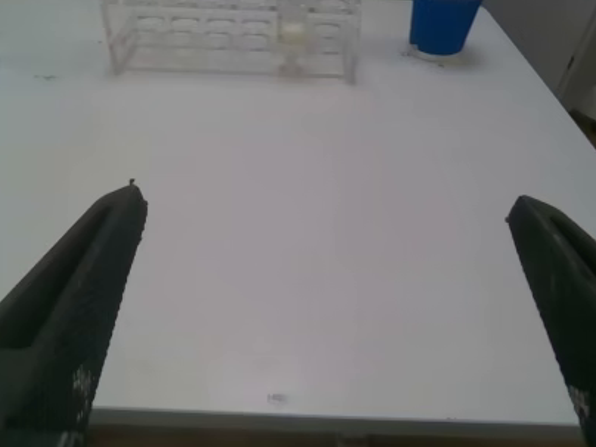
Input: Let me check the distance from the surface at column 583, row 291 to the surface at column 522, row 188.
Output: Around 11.8 inches.
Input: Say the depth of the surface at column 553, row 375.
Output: The depth is 10.0 inches.
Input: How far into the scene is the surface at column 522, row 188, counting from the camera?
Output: 14.4 inches or so.
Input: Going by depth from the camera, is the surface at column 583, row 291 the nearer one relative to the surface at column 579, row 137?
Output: yes
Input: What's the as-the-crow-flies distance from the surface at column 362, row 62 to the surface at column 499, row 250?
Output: About 10.7 inches, straight-line.
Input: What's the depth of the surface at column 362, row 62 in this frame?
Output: I'd say 19.9 inches.
